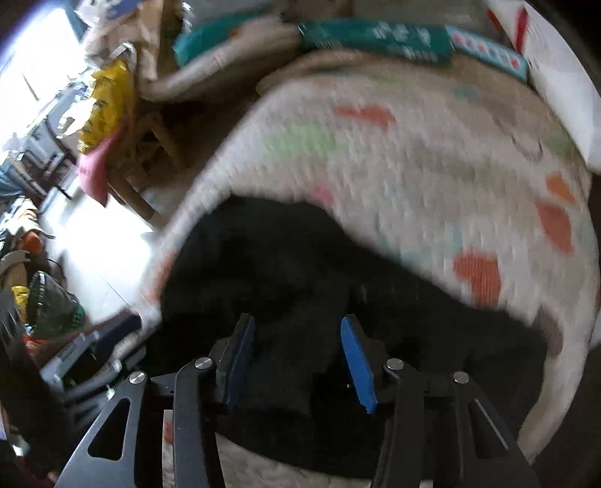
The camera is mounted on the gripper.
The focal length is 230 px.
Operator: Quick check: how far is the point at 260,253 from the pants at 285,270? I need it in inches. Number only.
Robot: 1.0
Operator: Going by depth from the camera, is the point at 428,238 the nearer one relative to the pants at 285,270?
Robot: No
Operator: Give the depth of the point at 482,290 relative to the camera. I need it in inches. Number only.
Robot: 6.8
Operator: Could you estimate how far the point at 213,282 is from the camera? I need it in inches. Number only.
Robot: 6.9
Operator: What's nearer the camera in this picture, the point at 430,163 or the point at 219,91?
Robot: point at 430,163
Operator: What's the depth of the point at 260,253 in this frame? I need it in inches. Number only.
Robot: 7.0
